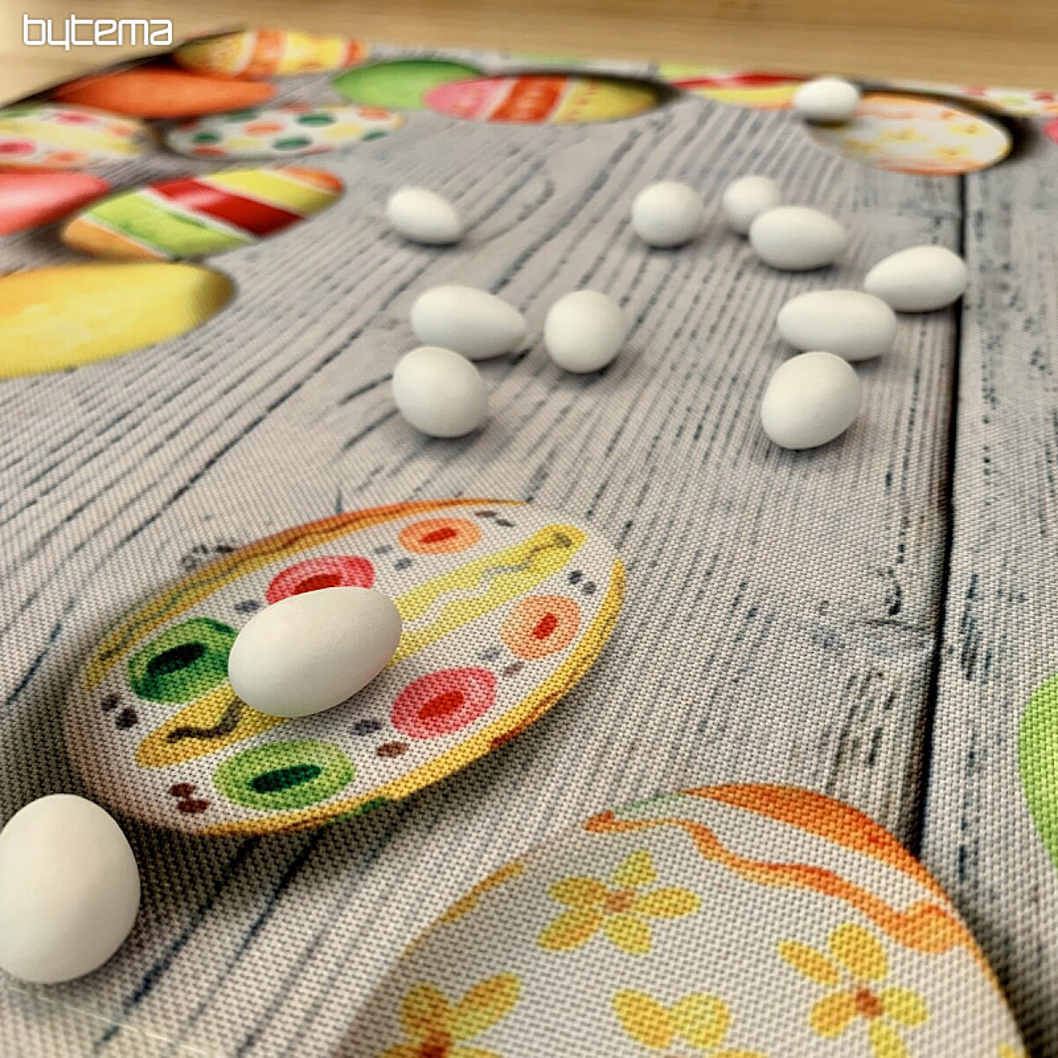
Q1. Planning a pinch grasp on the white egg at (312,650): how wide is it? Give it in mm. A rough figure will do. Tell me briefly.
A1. Somewhere near 14 mm.

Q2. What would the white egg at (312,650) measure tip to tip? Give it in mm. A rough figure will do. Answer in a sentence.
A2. It's about 22 mm long.

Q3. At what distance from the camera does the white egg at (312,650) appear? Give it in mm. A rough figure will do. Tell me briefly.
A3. 212 mm.

